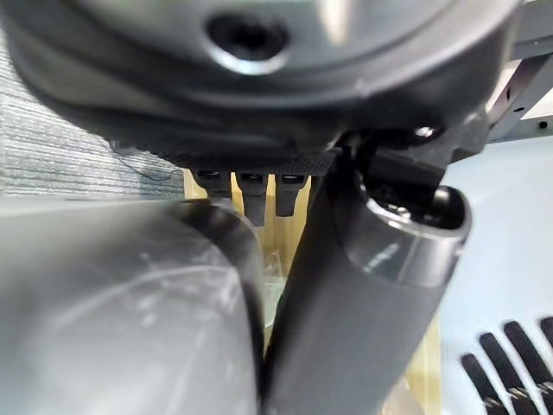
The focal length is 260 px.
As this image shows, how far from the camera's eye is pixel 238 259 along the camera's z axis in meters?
0.09

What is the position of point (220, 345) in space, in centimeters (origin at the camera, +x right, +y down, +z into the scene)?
(-1.8, 3.4, 7.0)

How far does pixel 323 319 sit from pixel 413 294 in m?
0.02

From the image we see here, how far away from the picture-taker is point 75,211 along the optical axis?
2.50 inches

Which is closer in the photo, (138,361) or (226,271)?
(138,361)

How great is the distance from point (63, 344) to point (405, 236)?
0.219ft

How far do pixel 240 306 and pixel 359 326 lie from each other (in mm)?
37

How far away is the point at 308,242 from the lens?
68 mm

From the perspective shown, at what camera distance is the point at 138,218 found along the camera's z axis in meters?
0.07

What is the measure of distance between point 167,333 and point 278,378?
0.126 ft

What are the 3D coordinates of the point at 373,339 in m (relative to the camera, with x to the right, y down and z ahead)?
(0.020, 0.029, 0.063)

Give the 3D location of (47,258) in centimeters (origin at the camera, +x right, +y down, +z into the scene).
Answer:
(-4.8, 0.8, 5.2)

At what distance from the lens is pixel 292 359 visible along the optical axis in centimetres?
7.4

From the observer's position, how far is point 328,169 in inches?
2.60

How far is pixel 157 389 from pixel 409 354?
0.198 feet

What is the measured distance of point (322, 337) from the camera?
2.64 inches

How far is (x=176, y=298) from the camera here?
6.6cm

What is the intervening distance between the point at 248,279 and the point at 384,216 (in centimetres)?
5.6

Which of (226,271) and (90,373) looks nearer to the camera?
(90,373)

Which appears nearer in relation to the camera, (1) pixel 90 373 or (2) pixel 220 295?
(1) pixel 90 373

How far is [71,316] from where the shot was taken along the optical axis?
0.162 feet
